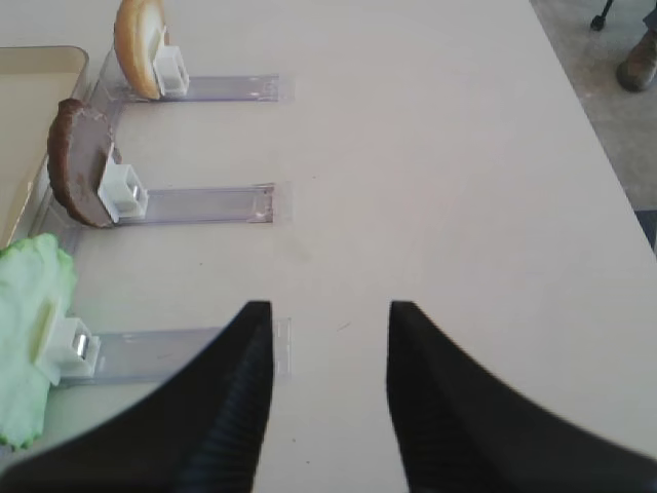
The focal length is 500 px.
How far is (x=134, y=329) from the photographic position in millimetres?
344

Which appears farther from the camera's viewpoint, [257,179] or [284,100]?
[284,100]

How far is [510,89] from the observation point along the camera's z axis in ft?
1.61

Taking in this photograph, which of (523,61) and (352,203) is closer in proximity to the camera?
(352,203)

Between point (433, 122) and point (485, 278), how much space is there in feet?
0.55

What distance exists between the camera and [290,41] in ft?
1.77

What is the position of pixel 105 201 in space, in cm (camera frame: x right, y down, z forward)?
(-16.4, -2.1, 36.5)

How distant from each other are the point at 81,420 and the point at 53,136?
18.0cm

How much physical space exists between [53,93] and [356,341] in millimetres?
386

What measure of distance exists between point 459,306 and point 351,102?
0.23 m

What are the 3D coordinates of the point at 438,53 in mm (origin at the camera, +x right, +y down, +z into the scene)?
(112, -185, 526)

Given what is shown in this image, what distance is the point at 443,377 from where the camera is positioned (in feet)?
0.27

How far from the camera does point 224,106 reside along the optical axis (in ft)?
1.57

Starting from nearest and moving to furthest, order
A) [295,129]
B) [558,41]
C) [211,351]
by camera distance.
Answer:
[211,351] < [295,129] < [558,41]

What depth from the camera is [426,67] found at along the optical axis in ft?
1.68

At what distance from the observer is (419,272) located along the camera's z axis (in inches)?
14.53

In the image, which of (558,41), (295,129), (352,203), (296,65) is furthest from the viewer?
(558,41)

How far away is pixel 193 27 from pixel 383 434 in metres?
0.47

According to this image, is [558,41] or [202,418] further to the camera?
[558,41]

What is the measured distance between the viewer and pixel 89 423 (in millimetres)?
308

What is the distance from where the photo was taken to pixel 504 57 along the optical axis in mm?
521

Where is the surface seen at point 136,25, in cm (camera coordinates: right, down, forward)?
(-16.0, -16.8, 41.4)
